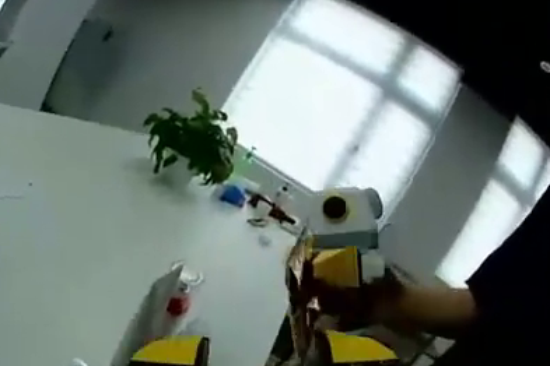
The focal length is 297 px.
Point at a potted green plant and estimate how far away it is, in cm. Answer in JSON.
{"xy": [192, 140], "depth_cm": 102.9}
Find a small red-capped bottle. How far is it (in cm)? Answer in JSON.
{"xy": [176, 300], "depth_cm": 30.8}
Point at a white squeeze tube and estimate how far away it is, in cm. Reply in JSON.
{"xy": [151, 310], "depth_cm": 24.6}
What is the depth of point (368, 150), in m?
2.418
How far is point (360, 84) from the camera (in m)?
2.382
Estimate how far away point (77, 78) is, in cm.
279.3
